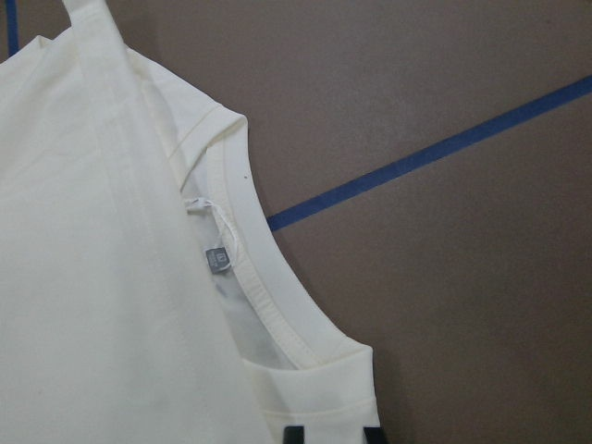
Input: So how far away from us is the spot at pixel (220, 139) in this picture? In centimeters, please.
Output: About 28.0 centimeters
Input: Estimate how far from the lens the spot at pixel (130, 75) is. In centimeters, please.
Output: About 30.7 centimeters
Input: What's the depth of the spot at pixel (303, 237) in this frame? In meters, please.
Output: About 0.242 meters
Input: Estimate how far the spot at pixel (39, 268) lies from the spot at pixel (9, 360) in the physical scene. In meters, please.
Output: About 0.055 meters
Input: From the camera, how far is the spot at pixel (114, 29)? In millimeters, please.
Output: About 325 millimeters
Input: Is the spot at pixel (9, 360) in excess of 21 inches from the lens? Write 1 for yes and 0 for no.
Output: 0
